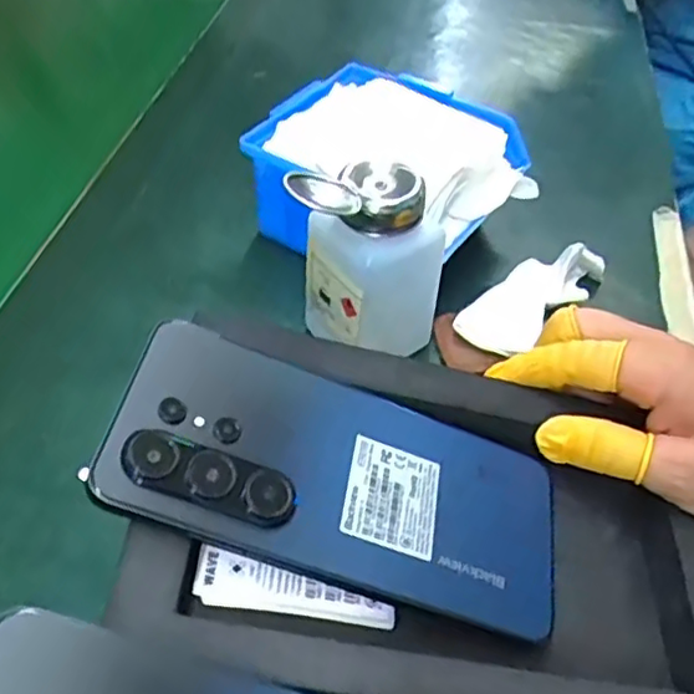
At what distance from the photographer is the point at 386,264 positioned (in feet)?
1.06

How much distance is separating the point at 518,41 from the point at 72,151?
74.9cm

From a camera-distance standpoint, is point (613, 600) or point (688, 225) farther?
point (688, 225)

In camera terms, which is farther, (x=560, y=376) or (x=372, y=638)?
(x=560, y=376)

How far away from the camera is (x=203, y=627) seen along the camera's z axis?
0.22 metres

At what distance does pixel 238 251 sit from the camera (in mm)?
439

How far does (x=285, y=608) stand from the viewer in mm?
254

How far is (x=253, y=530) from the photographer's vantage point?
0.789ft

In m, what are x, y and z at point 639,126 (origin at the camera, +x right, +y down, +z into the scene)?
(0.337, -0.254, 0.841)

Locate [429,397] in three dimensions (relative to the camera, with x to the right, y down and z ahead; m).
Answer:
(0.034, 0.021, 0.302)

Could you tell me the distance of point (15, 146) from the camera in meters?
1.15

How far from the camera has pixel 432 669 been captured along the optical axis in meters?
0.23

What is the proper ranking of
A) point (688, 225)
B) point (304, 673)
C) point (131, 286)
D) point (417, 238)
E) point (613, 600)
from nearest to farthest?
point (304, 673) → point (613, 600) → point (417, 238) → point (131, 286) → point (688, 225)

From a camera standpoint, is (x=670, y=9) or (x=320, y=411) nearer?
(x=320, y=411)

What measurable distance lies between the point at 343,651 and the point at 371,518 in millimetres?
47

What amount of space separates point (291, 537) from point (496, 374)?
12.2 centimetres

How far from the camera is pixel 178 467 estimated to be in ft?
0.79

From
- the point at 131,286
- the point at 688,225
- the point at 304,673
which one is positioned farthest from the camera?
the point at 688,225

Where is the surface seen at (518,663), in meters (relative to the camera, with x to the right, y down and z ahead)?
(0.059, 0.110, 0.254)

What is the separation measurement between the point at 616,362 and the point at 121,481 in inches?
7.66

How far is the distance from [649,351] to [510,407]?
0.06 meters

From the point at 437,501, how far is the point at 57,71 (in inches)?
40.63

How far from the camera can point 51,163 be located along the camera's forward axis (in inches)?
46.08
